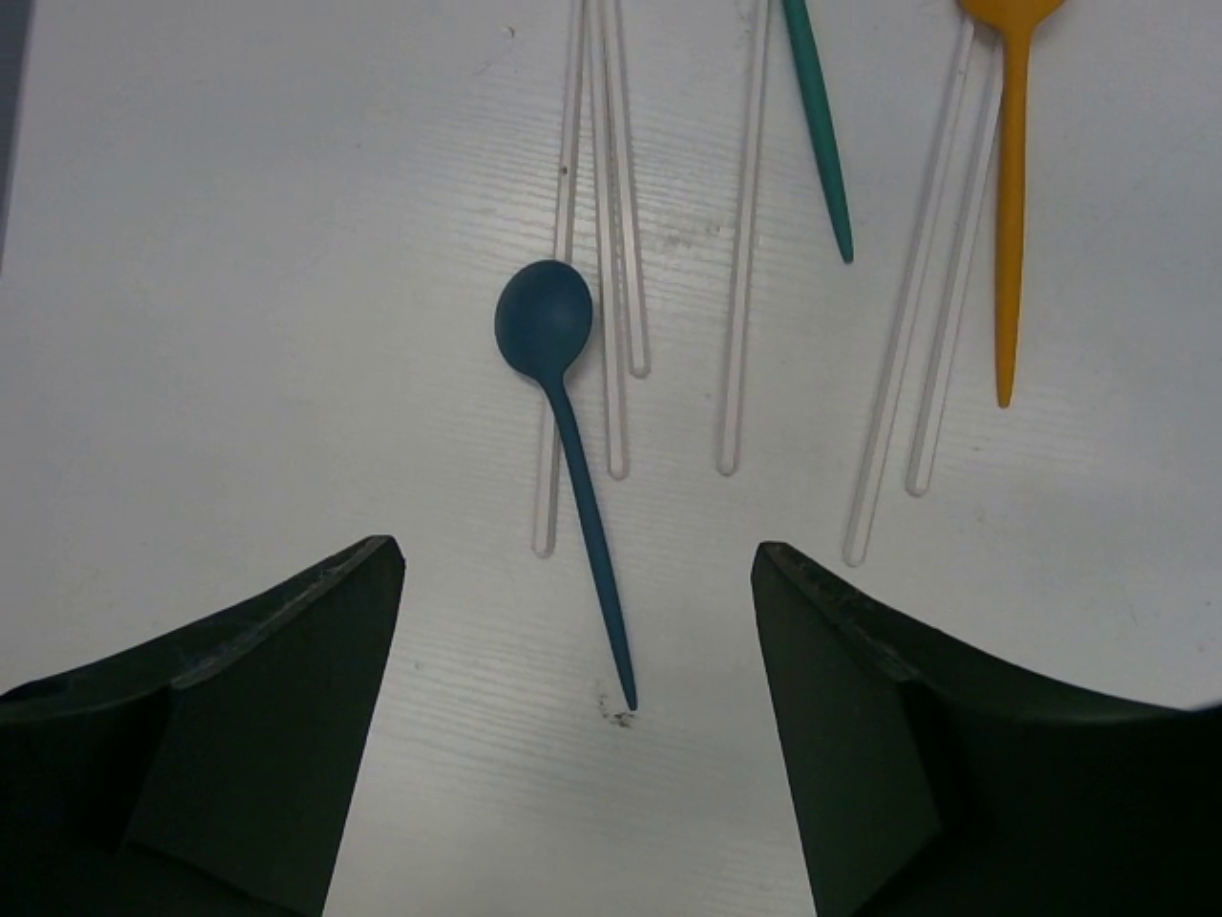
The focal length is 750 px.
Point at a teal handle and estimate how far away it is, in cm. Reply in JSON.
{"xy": [566, 421], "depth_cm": 28.0}
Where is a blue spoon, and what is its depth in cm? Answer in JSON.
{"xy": [545, 310], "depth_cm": 26.9}
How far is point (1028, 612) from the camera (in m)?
0.28
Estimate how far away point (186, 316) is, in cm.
29.8
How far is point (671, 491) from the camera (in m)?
0.29
